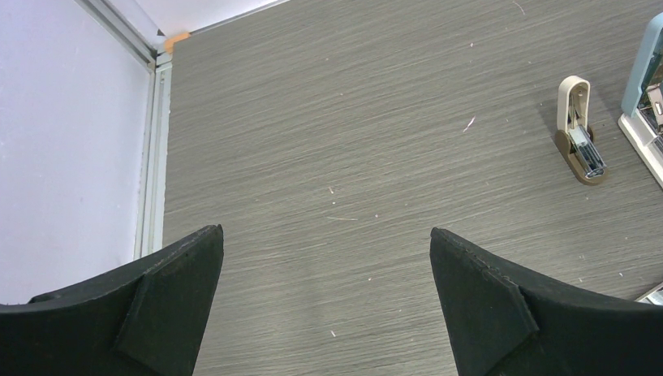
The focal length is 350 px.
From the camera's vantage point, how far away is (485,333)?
0.315 feet

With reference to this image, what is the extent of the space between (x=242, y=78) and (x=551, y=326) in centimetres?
55.7

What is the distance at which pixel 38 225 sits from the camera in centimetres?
41.5

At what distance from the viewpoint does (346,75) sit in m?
0.499

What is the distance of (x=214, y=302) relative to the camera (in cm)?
42.0

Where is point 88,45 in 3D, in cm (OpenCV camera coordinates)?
(-38.7, -22.6, 55.6)

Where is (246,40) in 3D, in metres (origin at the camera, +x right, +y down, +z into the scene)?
(-0.142, -0.247, 0.586)

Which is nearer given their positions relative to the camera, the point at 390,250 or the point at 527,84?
the point at 390,250

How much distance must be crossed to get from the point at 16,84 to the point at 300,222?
38.8cm

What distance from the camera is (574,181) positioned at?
1.195 ft

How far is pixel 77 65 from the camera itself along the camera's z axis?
524 millimetres

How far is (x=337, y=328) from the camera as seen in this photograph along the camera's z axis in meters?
0.371

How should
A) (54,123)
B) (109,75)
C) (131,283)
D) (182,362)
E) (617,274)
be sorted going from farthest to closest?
1. (109,75)
2. (54,123)
3. (617,274)
4. (182,362)
5. (131,283)

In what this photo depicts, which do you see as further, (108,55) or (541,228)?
(108,55)

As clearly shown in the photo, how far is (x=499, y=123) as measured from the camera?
41.2cm

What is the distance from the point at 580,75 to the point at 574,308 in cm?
45.2

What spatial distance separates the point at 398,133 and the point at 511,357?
1.238ft

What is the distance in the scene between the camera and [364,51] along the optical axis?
1.663ft

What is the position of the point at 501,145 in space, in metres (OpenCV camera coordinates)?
(0.194, -0.048, 0.400)

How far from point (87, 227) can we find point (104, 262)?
54 mm

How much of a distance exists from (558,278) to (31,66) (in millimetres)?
667

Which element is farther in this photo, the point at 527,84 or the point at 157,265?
the point at 527,84

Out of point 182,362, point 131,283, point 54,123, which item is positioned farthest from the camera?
point 54,123
